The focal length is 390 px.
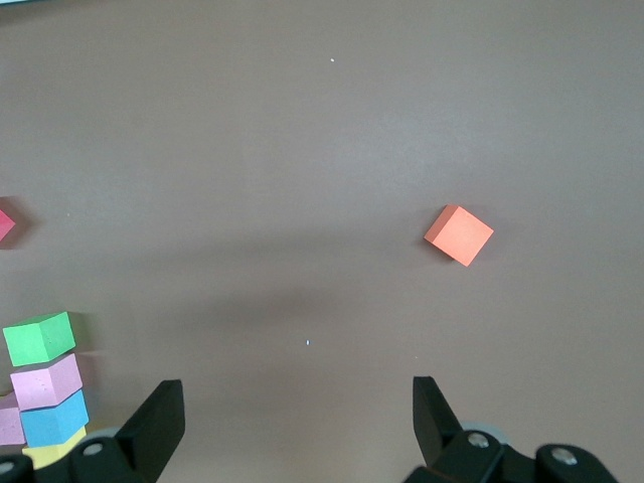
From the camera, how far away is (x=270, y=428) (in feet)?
2.113

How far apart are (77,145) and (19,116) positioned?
0.333 feet

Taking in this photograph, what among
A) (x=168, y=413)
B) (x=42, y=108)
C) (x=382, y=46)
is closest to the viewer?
(x=168, y=413)

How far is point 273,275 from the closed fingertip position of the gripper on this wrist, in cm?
45.2

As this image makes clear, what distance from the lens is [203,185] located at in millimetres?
598

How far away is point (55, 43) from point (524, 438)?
956mm

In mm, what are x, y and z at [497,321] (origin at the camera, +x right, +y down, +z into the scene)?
(269, 122, 601)

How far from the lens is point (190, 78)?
0.578 m

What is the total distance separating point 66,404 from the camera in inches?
24.12

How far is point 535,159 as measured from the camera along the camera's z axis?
0.566 m

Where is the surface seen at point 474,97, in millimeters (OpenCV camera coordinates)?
(217, -211, 560)

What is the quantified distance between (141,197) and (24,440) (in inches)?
17.09

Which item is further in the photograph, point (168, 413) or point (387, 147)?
point (387, 147)

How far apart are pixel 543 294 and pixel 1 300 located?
0.874 metres

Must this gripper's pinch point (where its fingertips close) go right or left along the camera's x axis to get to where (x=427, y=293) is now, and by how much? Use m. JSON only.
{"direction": "right", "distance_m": 0.169}

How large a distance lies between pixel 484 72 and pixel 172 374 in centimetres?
67.3

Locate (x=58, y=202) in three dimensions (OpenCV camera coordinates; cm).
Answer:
(-42.3, -6.4, 61.5)

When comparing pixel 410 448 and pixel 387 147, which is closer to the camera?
pixel 387 147

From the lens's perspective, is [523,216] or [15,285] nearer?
[523,216]

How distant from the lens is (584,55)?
0.544 metres

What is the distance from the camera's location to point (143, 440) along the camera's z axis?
0.116 meters

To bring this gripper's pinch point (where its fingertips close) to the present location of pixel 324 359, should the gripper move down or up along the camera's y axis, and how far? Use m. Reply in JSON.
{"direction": "down", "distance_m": 0.127}

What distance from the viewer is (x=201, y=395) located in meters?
0.643

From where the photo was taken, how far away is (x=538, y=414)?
2.022ft

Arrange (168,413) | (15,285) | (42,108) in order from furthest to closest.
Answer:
(15,285) > (42,108) > (168,413)

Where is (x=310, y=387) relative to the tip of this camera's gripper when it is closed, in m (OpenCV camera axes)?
(-0.012, 0.176, 0.467)

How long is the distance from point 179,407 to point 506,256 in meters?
0.551
